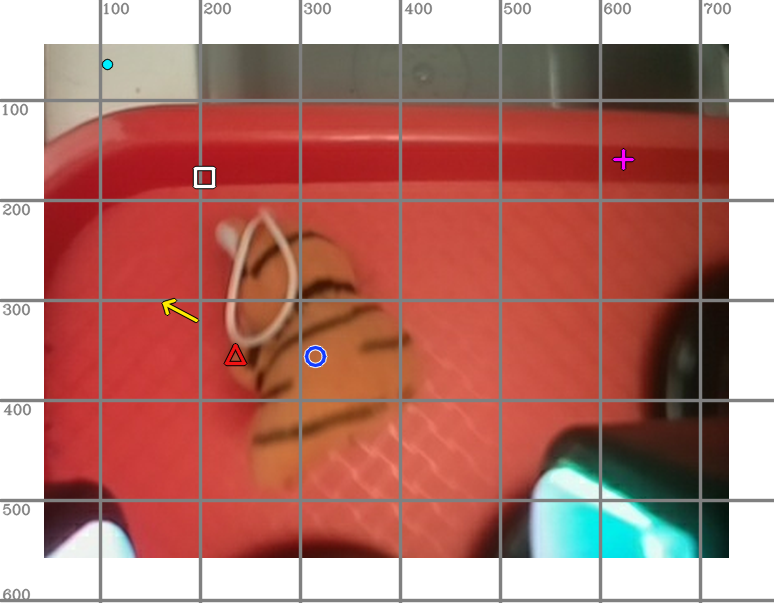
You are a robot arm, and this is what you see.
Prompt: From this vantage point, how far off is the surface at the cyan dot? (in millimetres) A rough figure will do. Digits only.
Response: 145

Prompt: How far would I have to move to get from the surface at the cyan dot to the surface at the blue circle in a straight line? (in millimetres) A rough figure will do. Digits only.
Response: 104

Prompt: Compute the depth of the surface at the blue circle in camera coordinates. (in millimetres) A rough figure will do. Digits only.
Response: 113

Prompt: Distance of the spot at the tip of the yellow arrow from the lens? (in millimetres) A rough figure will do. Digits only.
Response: 143

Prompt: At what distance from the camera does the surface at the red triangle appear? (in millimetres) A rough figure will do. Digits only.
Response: 123

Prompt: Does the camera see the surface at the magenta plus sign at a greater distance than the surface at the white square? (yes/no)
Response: Yes

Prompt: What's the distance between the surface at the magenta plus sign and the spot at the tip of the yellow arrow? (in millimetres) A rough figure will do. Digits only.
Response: 141

